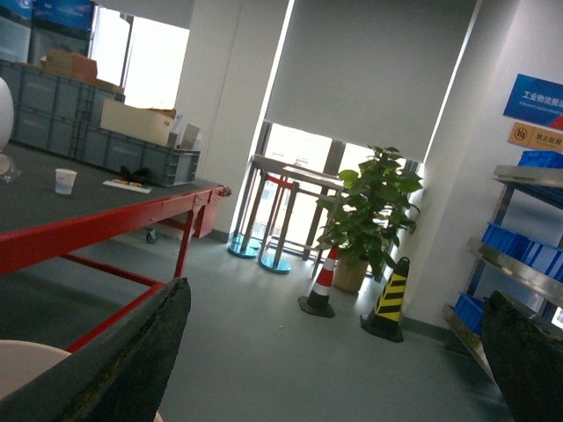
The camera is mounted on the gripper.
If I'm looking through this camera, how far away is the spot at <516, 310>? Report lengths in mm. 88 mm
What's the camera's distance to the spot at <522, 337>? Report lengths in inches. 3.3 in
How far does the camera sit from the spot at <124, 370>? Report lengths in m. 0.070 m
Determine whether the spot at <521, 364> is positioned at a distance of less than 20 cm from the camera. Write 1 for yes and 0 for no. 1
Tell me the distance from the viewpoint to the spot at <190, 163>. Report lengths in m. 2.300 m
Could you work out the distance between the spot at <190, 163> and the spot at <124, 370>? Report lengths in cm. 234.7 cm
